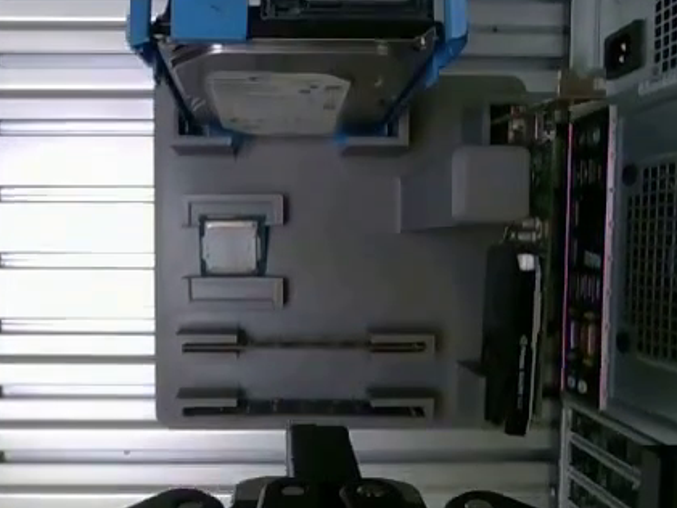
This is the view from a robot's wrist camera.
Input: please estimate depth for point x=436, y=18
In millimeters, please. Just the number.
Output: 226
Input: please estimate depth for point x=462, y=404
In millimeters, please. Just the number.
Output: 380
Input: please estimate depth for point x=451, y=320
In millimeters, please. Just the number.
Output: 379
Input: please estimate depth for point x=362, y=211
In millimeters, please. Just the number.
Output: 373
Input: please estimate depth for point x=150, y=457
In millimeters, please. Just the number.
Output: 369
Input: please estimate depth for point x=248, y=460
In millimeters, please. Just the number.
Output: 377
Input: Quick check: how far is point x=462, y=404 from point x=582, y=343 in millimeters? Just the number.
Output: 75
